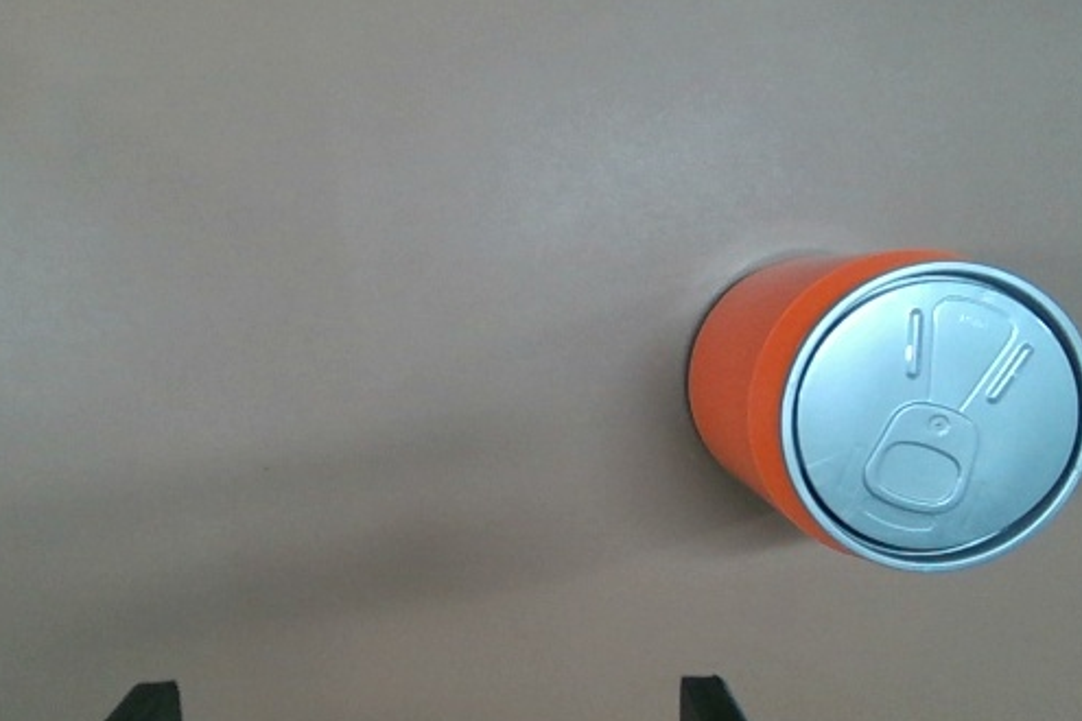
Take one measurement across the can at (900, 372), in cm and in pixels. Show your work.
Physical size ≈ 16.5 cm
Edge pixels: (841, 549), (941, 251)
Apparent size = sqrt((941 - 841)^2 + (549 - 251)^2) = 314 px
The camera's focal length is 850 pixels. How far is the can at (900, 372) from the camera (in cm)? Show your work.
Distance from the camera = focal length * physical size / apparent size = 850 * 16.5 / 314 = 44.7 cm
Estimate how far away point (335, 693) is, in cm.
68.7
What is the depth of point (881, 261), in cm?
45.5
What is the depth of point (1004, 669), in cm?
66.2
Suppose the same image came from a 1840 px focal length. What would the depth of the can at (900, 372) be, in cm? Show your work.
Distance from the camera = focal length * physical size / apparent size = 1840 * 16.5 / 314 = 96.7 cm
